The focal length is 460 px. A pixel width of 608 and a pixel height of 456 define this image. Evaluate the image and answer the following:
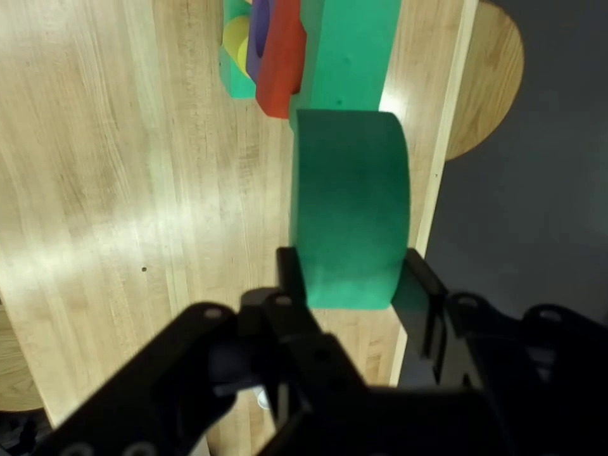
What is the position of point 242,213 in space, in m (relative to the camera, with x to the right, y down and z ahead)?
(-0.083, -0.020, 0.619)

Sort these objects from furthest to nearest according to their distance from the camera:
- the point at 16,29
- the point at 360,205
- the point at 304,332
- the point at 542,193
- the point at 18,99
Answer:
1. the point at 542,193
2. the point at 18,99
3. the point at 16,29
4. the point at 360,205
5. the point at 304,332

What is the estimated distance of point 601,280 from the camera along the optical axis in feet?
9.409

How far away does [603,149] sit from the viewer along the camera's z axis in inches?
91.27

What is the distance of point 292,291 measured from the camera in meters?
0.132

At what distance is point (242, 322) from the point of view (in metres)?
0.122

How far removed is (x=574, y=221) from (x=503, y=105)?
174.7cm

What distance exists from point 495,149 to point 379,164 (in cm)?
212.0

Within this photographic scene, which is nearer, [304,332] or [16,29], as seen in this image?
[304,332]

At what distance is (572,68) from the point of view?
202.1cm

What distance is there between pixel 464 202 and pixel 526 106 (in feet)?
1.558

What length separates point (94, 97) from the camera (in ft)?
1.590

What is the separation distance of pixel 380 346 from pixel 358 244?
73.3 cm

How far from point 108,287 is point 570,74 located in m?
2.103

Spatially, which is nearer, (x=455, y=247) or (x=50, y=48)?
(x=50, y=48)

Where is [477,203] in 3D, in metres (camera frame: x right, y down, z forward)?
(0.800, -0.114, 2.235)

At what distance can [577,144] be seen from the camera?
2252 millimetres

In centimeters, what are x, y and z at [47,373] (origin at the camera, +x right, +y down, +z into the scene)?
(-37.5, 21.3, 65.1)

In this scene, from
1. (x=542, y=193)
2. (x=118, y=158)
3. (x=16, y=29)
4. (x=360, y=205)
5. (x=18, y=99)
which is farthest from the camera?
(x=542, y=193)

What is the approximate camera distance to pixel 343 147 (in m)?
0.165

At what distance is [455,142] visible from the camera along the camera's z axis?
42.02 inches

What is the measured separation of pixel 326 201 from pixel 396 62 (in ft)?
1.537

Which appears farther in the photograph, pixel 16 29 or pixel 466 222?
pixel 466 222
